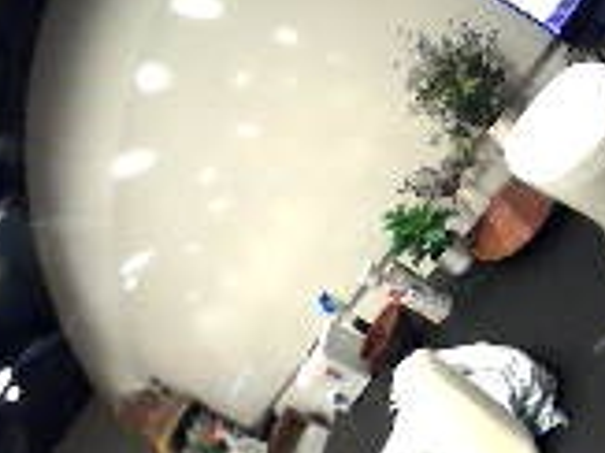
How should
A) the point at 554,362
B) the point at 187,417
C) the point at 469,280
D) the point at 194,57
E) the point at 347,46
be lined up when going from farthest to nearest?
the point at 187,417, the point at 194,57, the point at 347,46, the point at 469,280, the point at 554,362

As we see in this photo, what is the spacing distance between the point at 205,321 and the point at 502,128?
63.58 inches

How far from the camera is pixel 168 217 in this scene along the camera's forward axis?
1.355 meters

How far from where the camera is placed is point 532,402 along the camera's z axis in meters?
0.188

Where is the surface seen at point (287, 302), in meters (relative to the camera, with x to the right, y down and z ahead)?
(-0.073, 0.321, 1.222)

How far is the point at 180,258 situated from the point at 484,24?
1.553 metres

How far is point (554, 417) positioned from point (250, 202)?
3.479 feet

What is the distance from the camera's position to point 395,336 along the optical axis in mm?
611

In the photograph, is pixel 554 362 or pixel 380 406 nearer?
pixel 554 362

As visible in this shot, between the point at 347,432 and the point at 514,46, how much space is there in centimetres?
119.2

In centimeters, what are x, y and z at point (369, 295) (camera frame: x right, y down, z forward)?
(23.8, 25.9, 102.4)

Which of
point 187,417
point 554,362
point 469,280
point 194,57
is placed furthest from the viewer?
point 187,417

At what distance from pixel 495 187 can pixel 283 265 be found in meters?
0.824

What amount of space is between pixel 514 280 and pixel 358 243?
0.590 m

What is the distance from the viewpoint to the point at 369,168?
84.3 centimetres

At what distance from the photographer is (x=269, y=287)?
48.51 inches

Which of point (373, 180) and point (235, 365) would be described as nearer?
point (373, 180)

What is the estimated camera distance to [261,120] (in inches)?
37.25

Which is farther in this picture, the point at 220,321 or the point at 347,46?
the point at 220,321

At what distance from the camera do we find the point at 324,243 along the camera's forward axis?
1.018 metres

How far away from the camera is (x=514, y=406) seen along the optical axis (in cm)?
19.2

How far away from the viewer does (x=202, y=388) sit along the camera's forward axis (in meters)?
1.959

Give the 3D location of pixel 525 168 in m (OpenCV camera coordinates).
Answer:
(0.072, -0.020, 0.073)
